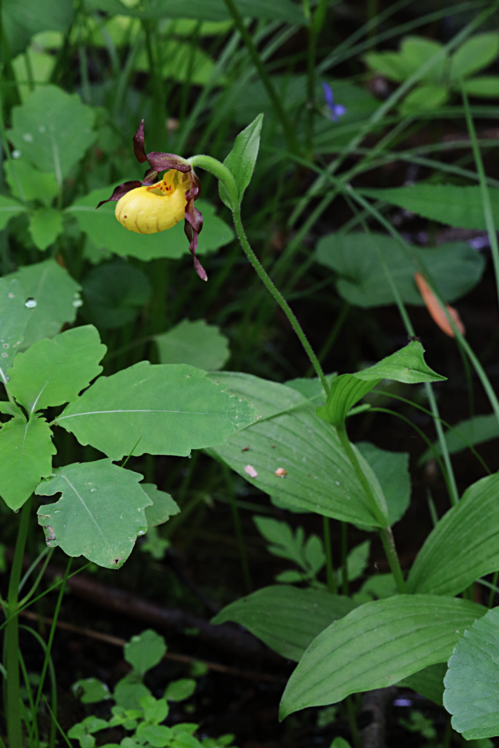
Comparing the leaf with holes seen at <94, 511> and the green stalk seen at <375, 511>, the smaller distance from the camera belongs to the leaf with holes.
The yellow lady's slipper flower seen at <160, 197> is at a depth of 0.408 m.
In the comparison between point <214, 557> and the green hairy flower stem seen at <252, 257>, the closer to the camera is the green hairy flower stem seen at <252, 257>.
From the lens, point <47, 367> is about 0.421 m away.
